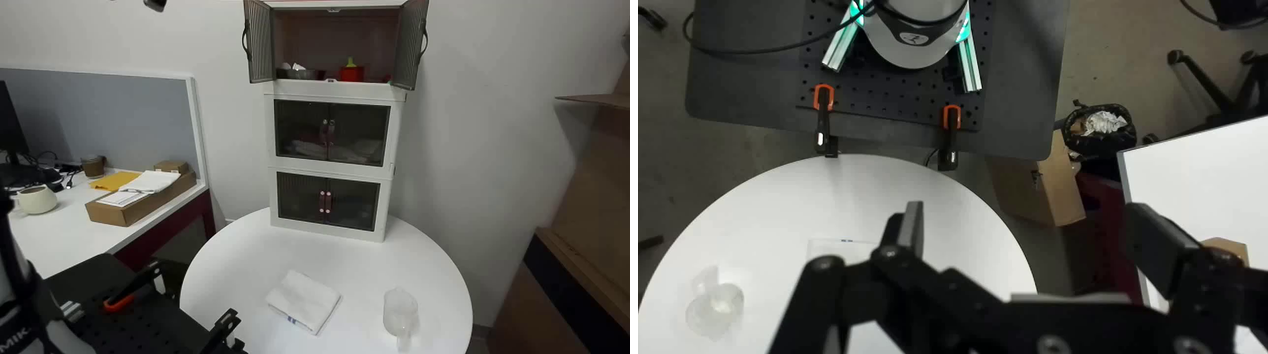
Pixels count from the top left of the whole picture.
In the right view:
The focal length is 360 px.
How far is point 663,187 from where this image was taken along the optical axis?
1.513m

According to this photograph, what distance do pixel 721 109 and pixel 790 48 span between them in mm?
145

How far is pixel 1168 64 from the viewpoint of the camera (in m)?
1.831

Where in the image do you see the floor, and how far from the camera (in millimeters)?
(1116, 59), 1780 millimeters

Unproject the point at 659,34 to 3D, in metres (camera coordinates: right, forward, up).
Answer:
(-1.201, 1.478, 0.586)

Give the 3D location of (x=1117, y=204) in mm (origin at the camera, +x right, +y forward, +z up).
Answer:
(482, 1060, -78)

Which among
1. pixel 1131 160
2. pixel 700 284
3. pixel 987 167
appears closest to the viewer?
pixel 700 284

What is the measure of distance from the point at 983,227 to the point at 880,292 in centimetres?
76.0

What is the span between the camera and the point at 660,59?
148.5cm

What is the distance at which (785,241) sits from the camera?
31.28 inches

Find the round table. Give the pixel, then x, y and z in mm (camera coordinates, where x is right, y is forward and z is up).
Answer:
(958,221), at (12, 851, -103)

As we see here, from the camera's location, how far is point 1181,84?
1.844 m

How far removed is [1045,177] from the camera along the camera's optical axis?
3.791ft

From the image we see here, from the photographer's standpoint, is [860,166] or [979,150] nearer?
[979,150]

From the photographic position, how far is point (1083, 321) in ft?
0.291

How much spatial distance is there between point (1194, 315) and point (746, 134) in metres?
1.765

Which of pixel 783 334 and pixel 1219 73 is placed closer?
pixel 783 334

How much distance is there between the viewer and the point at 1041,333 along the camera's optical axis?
0.074 metres

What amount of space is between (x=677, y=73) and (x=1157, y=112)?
219.4cm
